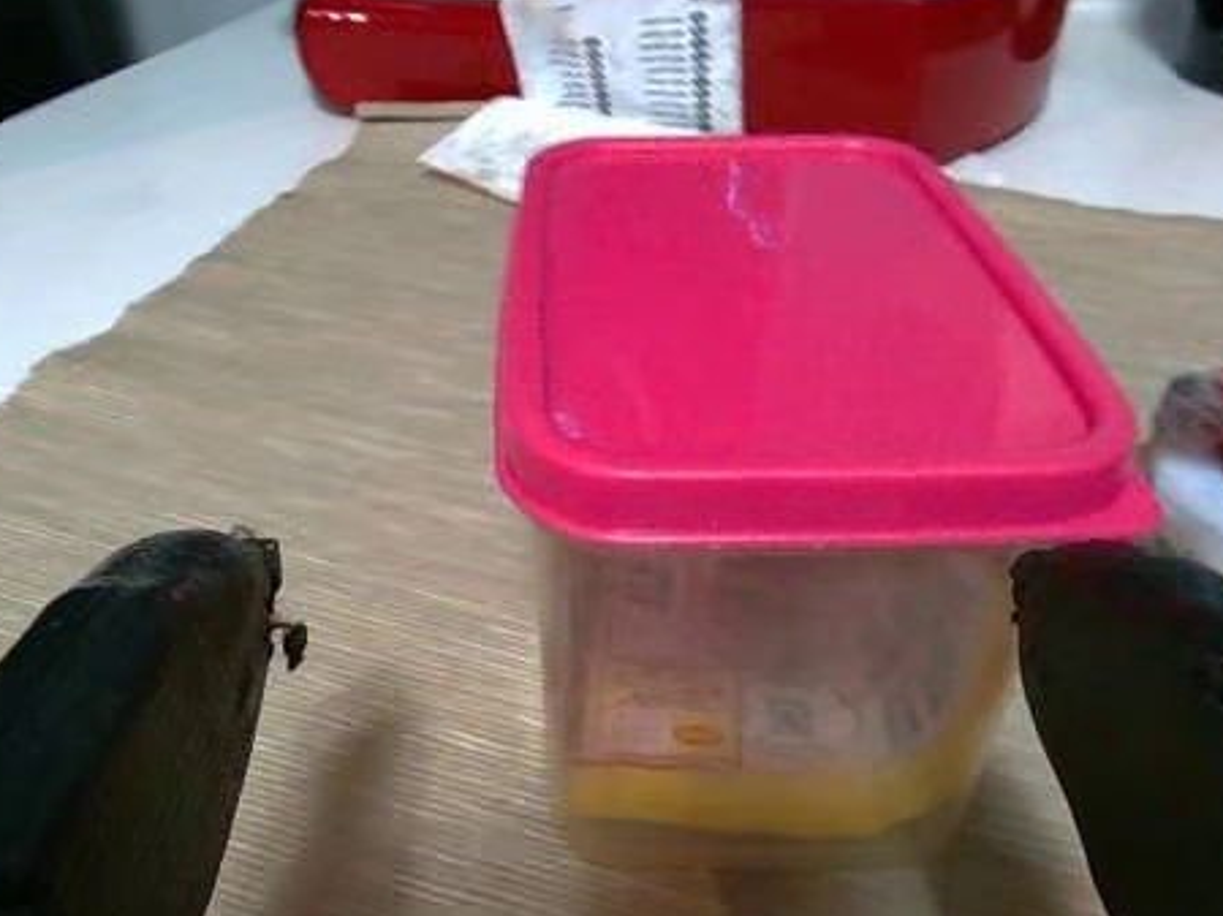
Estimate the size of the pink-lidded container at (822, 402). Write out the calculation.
Real span ≈ 10.7 cm
Edges: (813, 139), (839, 862)
Span in pixels = sqrt((839 - 813)^2 + (862 - 139)^2) = 723 px
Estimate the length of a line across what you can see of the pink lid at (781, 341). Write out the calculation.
Real span ≈ 6.5 cm
Edges: (500, 347), (1078, 336)
Span in pixels = sqrt((1078 - 500)^2 + (347 - 336)^2) = 578 px
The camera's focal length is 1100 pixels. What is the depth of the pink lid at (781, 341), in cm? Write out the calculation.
Depth = focal length * real span / span in pixels = 1100 * 6.5 / 578 = 12.4 cm
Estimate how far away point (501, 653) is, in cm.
17.2
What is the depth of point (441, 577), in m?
0.187
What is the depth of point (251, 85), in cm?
41.4
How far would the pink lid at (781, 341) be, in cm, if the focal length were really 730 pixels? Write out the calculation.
Depth = focal length * real span / span in pixels = 730 * 6.5 / 578 = 8.2 cm
